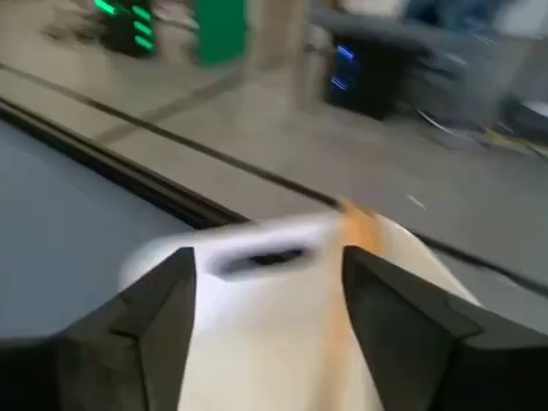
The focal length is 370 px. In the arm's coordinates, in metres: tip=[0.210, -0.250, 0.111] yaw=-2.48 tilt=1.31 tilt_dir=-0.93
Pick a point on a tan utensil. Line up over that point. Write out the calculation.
Tan utensil: pixel (354, 233)
Going straight down, the gripper lands: below the picture
Offset right in the picture: about 0.058 m
Offset up in the picture: about 0.071 m
Picture right, in the arm's axes = (cos(yaw), sin(yaw)) = (cos(-2.48), sin(-2.48)) = (-0.789, -0.614)
Picture up, in the arm's axes = (-sin(yaw), cos(yaw)) = (0.614, -0.789)
Move = offset right * picture right + offset up * picture up = 0.058 * (-0.789, -0.614) + 0.071 * (0.614, -0.789) = (-0.002, -0.092) m
Goal = tip + move = (0.210, -0.250) + (-0.002, -0.092) = (0.208, -0.342) m
Distance to move = sqrt((-0.002)^2 + (-0.092)^2) = 0.092 m
Lined up before moving (within 0.02 m)? 0.092 >= 0.02, so no
